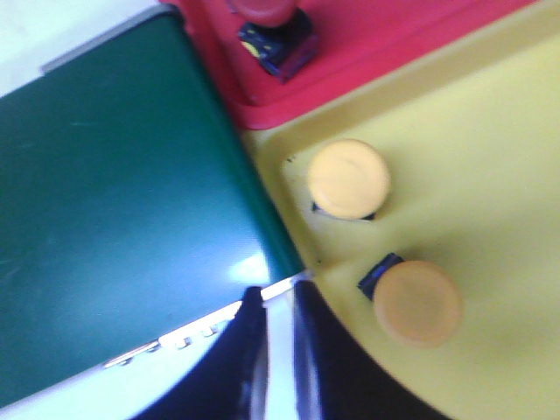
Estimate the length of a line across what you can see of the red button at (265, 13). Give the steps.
Physical size ~ 2.7 cm
Edges: (239, 13), (293, 13)
Size in the image = 293 - 239 = 54 px
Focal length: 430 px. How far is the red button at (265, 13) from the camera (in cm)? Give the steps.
Depth = focal length * physical size / size in the image = 430 * 2.7 / 54 = 21.5 cm
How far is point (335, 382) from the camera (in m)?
0.070
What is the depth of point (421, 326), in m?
0.187
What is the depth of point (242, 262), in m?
0.208
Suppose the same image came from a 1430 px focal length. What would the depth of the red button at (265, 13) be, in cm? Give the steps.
Depth = focal length * physical size / size in the image = 1430 * 2.7 / 54 = 71.5 cm
